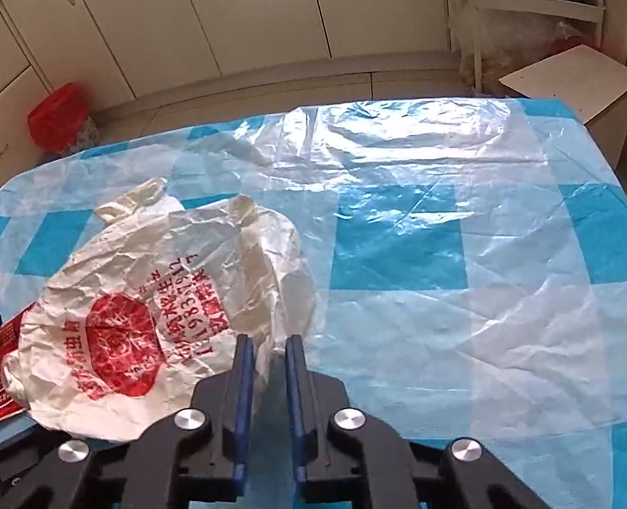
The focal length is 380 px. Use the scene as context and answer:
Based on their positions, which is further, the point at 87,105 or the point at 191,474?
the point at 87,105

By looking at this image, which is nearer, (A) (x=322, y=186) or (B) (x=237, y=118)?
(A) (x=322, y=186)

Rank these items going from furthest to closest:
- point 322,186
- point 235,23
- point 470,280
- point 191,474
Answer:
point 235,23 → point 322,186 → point 470,280 → point 191,474

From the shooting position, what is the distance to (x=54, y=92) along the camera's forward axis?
1.084 meters

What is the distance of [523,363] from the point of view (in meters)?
0.114

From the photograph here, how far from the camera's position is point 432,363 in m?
0.122

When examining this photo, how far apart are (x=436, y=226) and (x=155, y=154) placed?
189 millimetres

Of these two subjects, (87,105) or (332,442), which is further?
(87,105)

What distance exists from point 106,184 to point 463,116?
0.236 m

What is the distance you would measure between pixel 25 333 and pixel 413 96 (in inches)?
41.88

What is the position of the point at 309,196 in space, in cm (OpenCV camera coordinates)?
(-0.2, -2.8, 17.9)

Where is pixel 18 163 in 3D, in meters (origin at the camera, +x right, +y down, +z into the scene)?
(-1.066, -0.343, 1.031)

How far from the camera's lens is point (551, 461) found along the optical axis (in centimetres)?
9.0

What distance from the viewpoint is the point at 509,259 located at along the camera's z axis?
138 millimetres

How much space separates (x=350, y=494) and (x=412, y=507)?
0.70 inches

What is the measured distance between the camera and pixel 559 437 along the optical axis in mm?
94

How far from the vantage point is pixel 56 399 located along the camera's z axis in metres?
0.108

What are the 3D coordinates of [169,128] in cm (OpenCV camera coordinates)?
(-46.4, -41.8, 112.0)

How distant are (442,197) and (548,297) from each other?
0.217 ft

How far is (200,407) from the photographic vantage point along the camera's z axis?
8.4 centimetres

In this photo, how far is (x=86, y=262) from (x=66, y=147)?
1.304 meters

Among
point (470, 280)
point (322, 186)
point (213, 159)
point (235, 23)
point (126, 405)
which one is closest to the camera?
point (126, 405)

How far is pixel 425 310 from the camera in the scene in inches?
5.28
